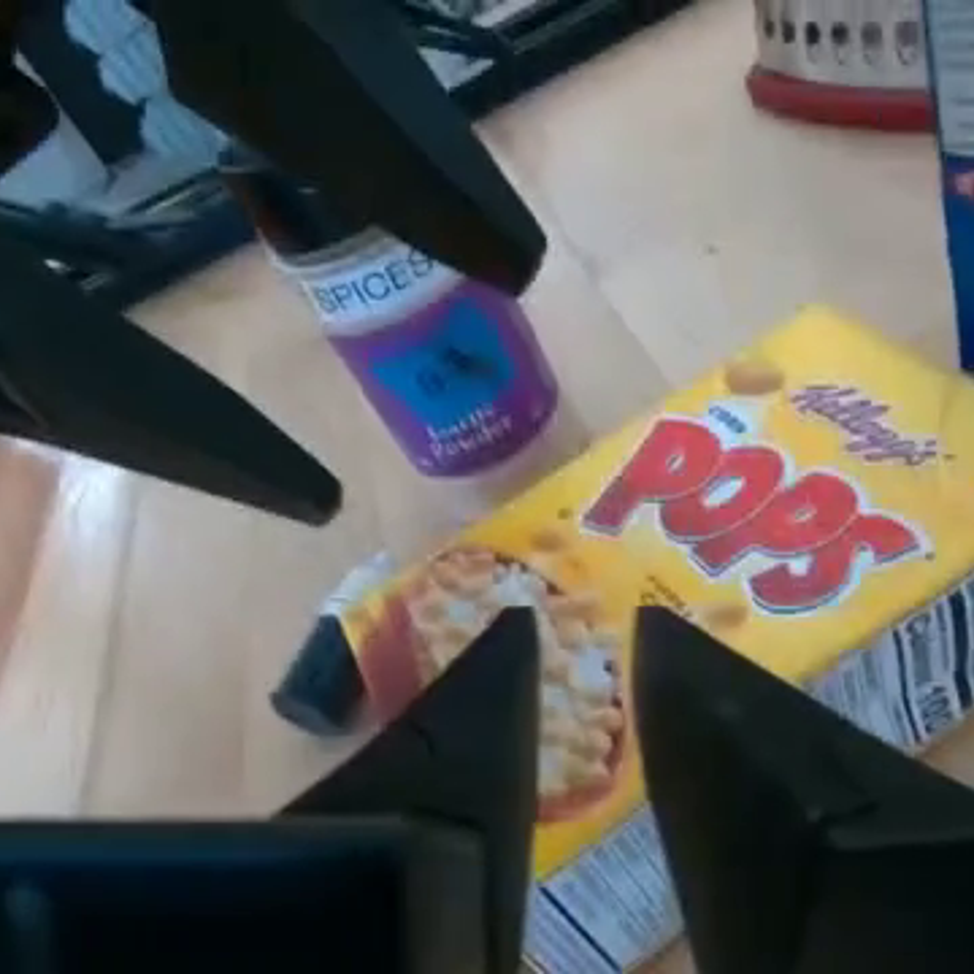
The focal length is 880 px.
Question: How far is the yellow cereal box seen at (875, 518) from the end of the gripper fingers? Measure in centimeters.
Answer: 6.3 cm

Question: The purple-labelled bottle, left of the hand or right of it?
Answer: Left

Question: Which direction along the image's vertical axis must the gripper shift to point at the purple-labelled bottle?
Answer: Up

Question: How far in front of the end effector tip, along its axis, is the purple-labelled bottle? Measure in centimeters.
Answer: 10.2 cm

